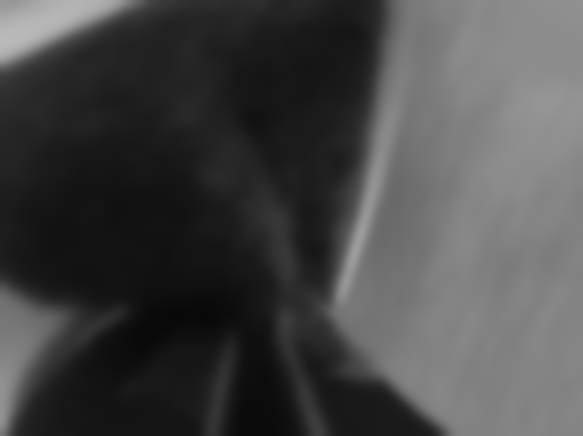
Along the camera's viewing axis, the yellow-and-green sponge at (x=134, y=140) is 5.6 inches out.
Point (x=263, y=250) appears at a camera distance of 5.0 inches.
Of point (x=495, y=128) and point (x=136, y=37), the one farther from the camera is point (x=495, y=128).
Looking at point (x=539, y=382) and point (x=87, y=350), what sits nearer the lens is point (x=87, y=350).
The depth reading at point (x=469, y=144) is 10.9 inches.
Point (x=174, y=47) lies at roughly 5.8 inches from the camera.
